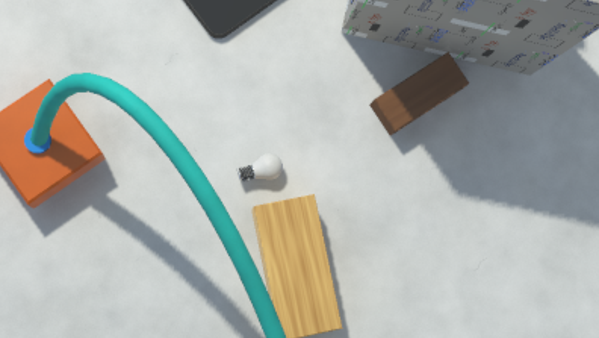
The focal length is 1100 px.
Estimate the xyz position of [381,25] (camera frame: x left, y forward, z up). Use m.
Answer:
(-0.064, 0.842, 0.111)

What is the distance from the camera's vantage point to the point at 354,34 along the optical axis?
0.883 meters

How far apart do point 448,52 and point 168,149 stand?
28.6 cm

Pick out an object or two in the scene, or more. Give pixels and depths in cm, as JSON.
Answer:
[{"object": "bulb", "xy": [262, 169], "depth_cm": 85.0}, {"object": "block", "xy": [297, 266], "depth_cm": 82.8}]

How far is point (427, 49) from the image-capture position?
2.900 ft

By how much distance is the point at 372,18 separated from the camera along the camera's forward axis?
83.1cm

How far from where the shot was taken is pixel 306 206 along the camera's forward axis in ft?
2.735

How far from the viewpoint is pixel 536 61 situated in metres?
0.854

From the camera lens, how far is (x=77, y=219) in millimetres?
849

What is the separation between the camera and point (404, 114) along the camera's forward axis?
2.817 ft

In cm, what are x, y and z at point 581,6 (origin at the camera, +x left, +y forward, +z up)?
(-18.4, 70.8, 10.6)

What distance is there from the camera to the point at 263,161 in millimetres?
850

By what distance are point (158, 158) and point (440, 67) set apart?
9.23 inches
